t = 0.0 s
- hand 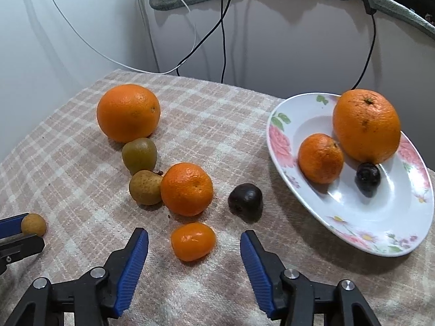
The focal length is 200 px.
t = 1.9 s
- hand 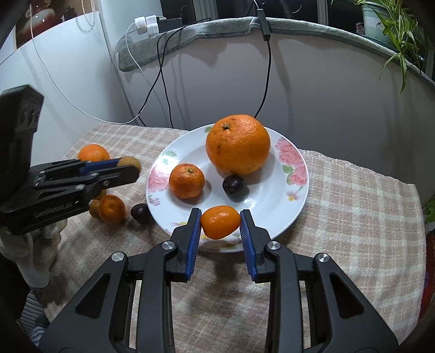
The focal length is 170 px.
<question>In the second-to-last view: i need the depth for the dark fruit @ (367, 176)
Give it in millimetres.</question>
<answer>118</answer>
